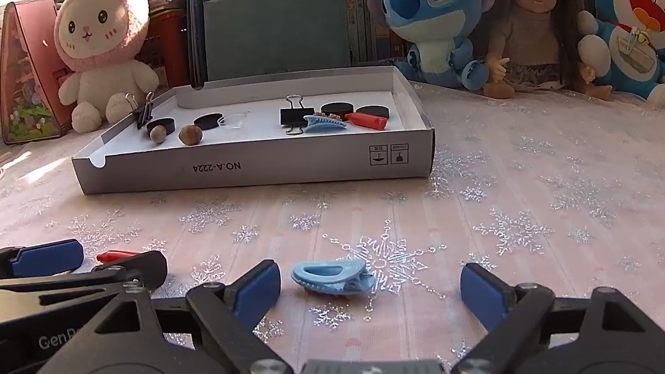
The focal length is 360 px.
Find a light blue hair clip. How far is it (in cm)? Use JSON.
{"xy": [339, 276], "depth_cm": 15.2}
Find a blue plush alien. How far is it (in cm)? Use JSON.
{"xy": [431, 2], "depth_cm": 39.1}
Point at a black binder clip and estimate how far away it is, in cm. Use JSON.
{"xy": [294, 118], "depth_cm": 33.4}
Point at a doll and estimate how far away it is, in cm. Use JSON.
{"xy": [530, 34], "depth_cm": 43.7}
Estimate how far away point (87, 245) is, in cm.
18.3
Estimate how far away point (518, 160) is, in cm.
27.4
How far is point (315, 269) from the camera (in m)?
0.16
